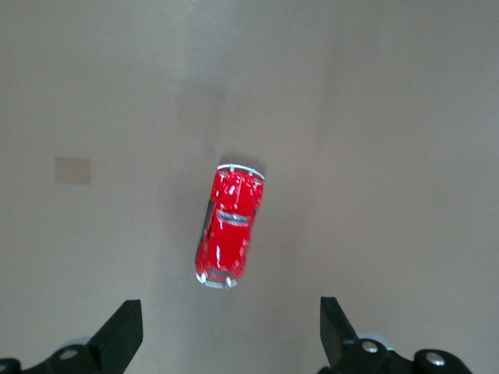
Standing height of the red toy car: 2.7 centimetres.
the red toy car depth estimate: 25.9 centimetres.
